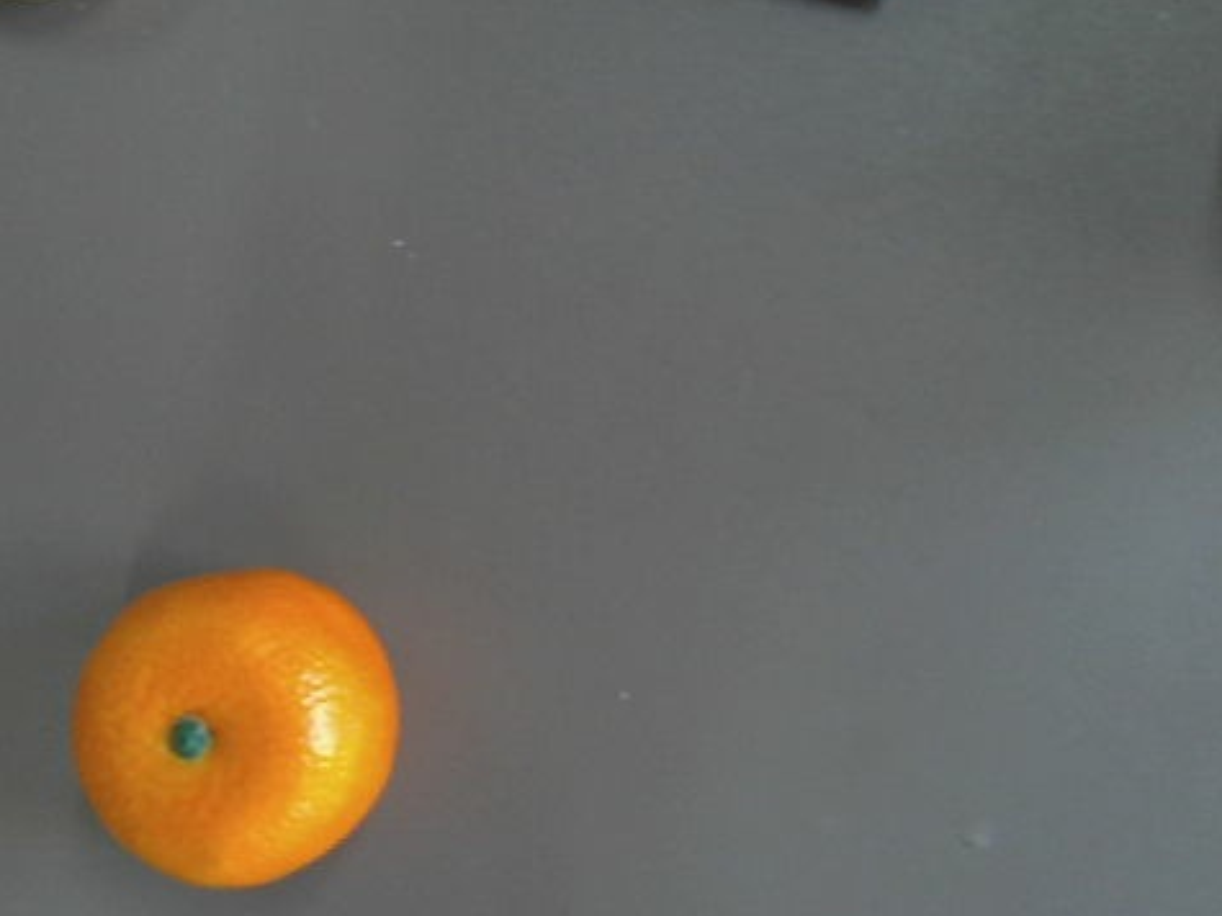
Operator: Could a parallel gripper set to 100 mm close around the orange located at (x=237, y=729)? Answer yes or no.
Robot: yes
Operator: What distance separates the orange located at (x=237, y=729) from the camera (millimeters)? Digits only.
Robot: 254
